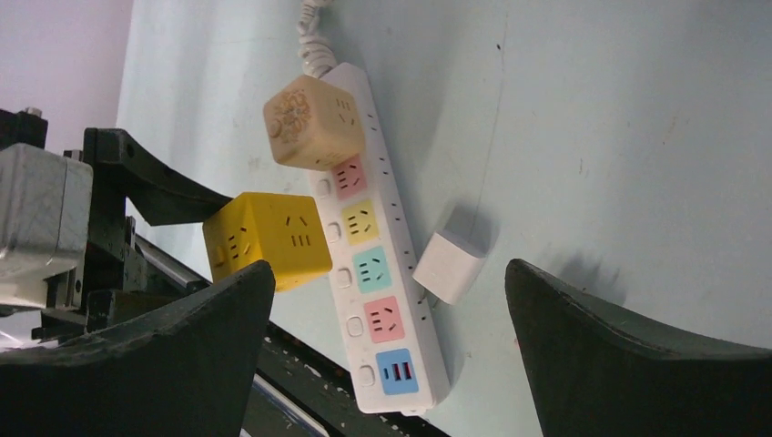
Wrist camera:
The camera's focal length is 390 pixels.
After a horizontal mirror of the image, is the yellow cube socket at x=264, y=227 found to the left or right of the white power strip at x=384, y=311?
Right.
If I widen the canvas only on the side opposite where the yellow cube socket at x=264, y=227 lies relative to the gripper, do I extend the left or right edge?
Right.
